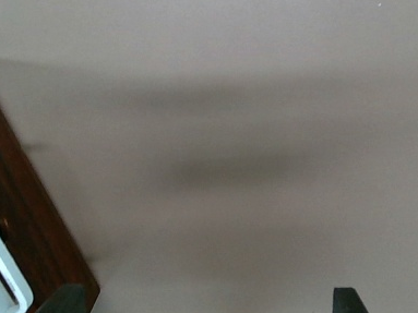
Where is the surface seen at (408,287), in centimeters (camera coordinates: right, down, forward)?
(28.1, 18.4, 58.4)

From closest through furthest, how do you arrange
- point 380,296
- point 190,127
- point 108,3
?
point 108,3 → point 190,127 → point 380,296

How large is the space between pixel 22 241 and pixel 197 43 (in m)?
0.300

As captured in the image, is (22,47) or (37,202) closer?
(22,47)

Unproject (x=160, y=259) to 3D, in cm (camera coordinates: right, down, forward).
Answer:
(-6.7, 14.3, 59.7)

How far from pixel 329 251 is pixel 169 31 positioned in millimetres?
356

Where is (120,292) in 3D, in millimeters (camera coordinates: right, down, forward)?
(-125, 194, 622)

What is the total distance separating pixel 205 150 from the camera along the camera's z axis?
0.533m

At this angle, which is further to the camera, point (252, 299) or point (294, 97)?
point (252, 299)

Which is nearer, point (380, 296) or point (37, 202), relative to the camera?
point (37, 202)

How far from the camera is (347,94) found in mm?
493

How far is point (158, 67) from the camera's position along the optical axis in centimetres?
49.9

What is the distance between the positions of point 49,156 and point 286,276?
0.355m

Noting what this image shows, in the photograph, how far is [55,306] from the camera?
0.133m

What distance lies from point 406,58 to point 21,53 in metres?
0.451

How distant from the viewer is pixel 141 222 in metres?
0.578

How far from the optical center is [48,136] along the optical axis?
543 millimetres

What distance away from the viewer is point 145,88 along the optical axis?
0.510 meters

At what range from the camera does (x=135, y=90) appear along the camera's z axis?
0.511m

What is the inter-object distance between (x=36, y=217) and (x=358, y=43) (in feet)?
1.427

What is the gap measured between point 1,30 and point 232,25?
10.55 inches

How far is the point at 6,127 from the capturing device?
0.530 m

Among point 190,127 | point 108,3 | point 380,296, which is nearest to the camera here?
point 108,3
